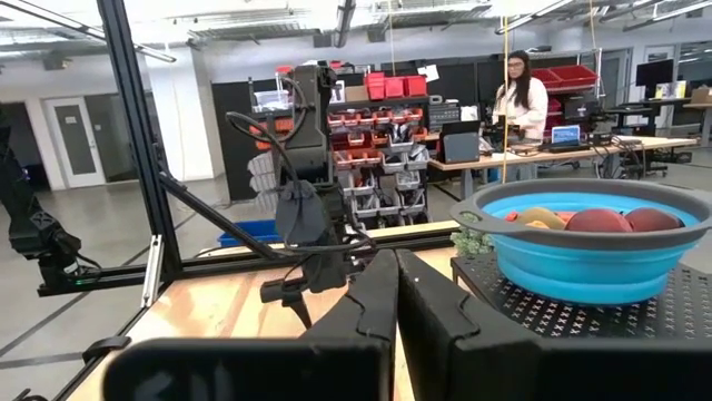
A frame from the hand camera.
[request] How far is the point at (83, 55) from where the picture was taken? (in metres)
[reply] Its depth is about 4.80 m.
[request] Can you tell how far the point at (450, 362) is from the camera? (in metres)
[reply] Depth: 0.06 m.
[request] How far off is the point at (596, 251) from whoever took this picture? (in metres)
[reply] It's 0.27 m away.
[request] How far back from the lens is the point at (344, 51)? (in metres)
[reply] It's about 5.09 m away.
[request] Estimate how far from the lens the point at (162, 265) is. (in metres)
[reply] Looks like 0.77 m.
[request] is the point at (164, 32) closer than 10 m to the camera
[reply] yes
